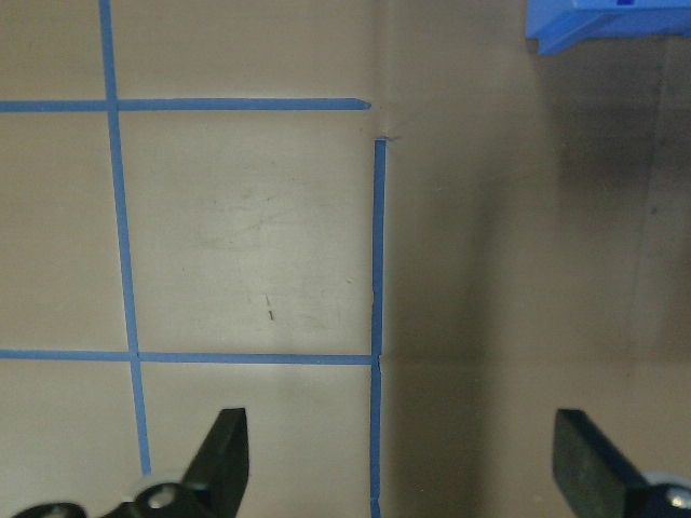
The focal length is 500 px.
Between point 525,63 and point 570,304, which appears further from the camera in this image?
point 570,304

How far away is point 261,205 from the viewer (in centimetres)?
46.2

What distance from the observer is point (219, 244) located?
47.2 centimetres

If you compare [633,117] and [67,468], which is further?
[67,468]

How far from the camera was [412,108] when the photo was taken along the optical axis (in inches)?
17.22

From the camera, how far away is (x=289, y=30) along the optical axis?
430 mm

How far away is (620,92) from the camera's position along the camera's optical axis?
0.425 metres

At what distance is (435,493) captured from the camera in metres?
0.513

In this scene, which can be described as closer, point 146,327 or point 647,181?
point 647,181

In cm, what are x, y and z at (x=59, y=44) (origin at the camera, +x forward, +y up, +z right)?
(44.3, 19.1, -25.8)

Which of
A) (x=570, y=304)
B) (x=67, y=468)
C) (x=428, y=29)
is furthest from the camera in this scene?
(x=67, y=468)

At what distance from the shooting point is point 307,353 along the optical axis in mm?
490

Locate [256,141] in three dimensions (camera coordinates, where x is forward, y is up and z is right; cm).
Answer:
(45.1, 10.6, -8.5)

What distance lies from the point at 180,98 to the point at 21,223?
0.200 meters

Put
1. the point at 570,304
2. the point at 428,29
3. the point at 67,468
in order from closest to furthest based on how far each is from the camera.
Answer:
the point at 428,29
the point at 570,304
the point at 67,468

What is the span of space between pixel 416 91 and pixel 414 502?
40.6cm

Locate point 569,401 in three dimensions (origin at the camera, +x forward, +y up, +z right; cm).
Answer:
(48.5, -13.8, 21.3)

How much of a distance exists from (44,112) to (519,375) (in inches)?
19.97

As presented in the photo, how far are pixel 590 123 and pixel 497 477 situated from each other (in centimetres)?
35.1

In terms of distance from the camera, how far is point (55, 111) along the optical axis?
1.493 ft

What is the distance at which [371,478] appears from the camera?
51.4cm

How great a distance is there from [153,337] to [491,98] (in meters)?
0.389

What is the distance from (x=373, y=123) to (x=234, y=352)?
25.6 centimetres
